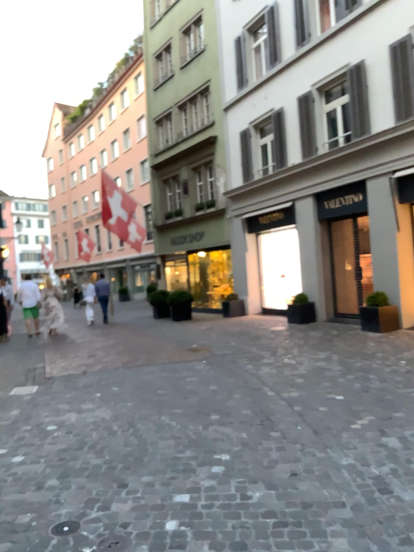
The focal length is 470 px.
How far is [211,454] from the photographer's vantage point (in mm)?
3432

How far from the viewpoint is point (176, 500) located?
2.78m

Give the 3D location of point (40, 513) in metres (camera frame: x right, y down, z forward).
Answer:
(-0.97, 1.43, 2.73)

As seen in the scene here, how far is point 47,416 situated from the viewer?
4.59 m

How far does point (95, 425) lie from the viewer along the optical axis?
14.0 ft

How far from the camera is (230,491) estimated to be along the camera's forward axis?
9.37 feet

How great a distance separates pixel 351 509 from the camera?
259cm

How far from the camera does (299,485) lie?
2.90 metres

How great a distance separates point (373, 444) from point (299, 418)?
81 centimetres

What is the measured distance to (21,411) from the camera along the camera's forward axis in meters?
4.78

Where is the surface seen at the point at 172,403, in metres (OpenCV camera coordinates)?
(-0.35, 1.39, 4.86)

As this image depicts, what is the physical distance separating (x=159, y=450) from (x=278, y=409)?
1378mm

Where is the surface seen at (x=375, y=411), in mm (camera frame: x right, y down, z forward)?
(1528, 1282, 4203)

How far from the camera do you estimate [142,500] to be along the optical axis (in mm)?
2805
